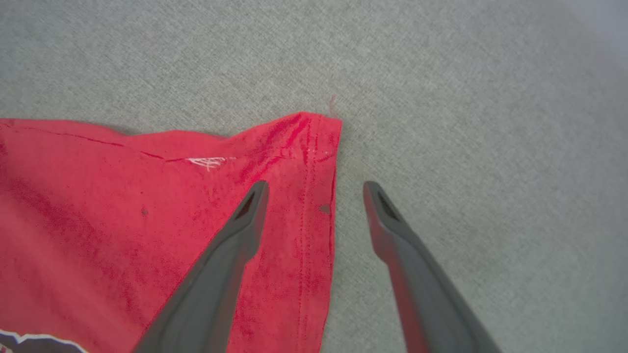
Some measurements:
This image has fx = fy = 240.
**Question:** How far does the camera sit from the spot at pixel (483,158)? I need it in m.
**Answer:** 0.158 m

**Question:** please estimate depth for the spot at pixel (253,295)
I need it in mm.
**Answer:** 152 mm

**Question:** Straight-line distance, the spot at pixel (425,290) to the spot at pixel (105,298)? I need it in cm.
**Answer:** 18.4 cm

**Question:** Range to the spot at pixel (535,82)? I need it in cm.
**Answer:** 16.3 cm

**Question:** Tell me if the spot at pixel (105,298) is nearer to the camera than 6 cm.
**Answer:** no

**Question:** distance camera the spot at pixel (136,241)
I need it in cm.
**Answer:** 14.6 cm

